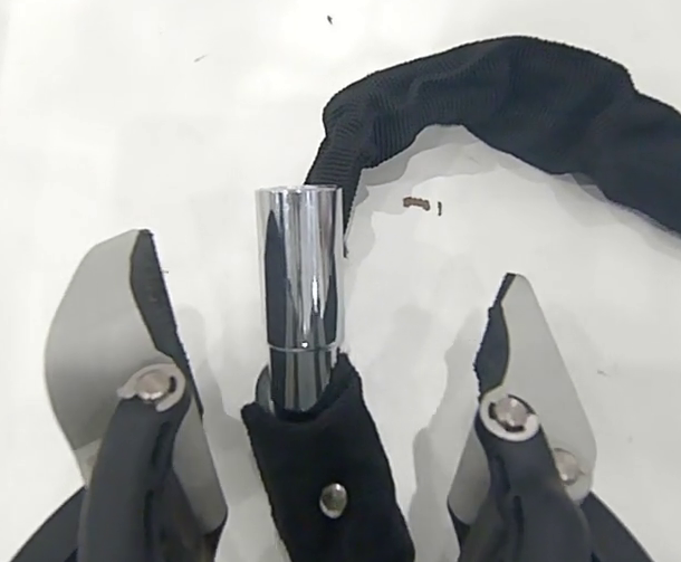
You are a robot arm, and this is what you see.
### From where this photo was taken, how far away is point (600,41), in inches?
approximately 7.2 in

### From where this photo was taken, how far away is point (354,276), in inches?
approximately 6.1 in

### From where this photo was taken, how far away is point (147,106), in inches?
approximately 6.9 in

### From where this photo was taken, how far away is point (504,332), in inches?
approximately 4.3 in

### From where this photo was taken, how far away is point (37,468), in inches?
approximately 5.4 in

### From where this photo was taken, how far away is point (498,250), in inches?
approximately 6.2 in

